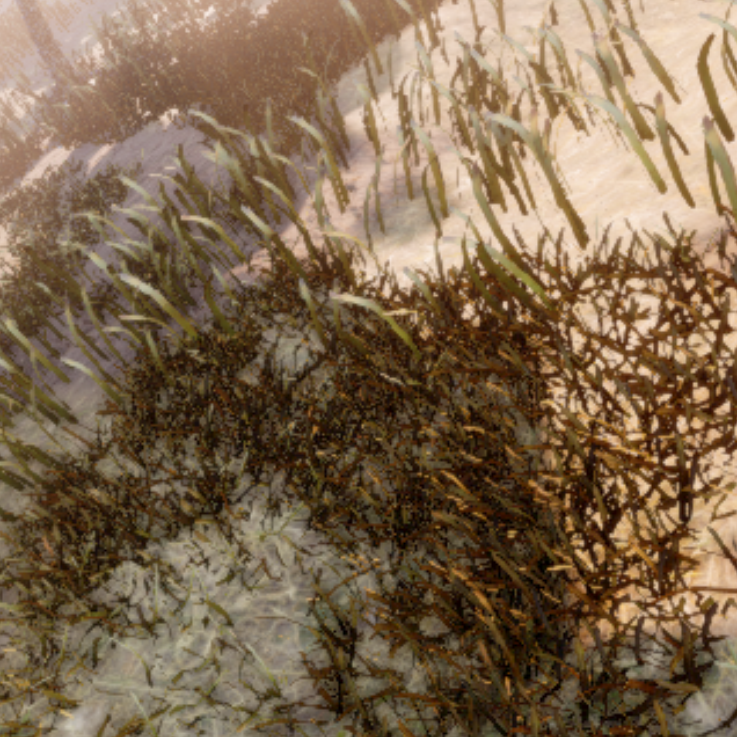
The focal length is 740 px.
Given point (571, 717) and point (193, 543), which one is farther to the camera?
point (193, 543)

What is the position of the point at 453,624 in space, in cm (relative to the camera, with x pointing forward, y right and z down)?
(390, 46, 140)

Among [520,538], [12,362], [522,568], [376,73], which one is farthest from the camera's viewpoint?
[376,73]

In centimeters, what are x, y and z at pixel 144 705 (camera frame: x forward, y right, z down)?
(464, -142, 217)

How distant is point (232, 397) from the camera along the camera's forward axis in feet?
21.9

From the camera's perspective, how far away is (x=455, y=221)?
764 centimetres

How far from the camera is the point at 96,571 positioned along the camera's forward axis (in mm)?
5515

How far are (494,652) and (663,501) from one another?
1188 mm

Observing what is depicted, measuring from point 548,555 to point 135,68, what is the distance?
18.5m

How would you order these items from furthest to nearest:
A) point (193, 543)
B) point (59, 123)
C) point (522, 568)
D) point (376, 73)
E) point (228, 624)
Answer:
1. point (59, 123)
2. point (376, 73)
3. point (193, 543)
4. point (228, 624)
5. point (522, 568)

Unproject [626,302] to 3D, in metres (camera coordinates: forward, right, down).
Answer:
(4.75, 1.67, -0.41)

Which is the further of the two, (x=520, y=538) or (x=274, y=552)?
(x=274, y=552)

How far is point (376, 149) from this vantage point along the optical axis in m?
9.48

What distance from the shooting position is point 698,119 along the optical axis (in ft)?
20.3

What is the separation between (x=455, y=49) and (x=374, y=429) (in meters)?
7.37

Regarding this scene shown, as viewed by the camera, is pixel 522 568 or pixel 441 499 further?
pixel 441 499

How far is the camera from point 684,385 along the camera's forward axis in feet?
12.0

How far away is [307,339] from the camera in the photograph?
6.59 metres

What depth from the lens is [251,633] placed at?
486 centimetres

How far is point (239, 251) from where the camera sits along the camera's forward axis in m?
8.03

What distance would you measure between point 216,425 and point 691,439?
11.8 ft

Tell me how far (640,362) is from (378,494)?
6.29ft

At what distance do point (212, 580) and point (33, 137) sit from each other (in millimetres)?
18266
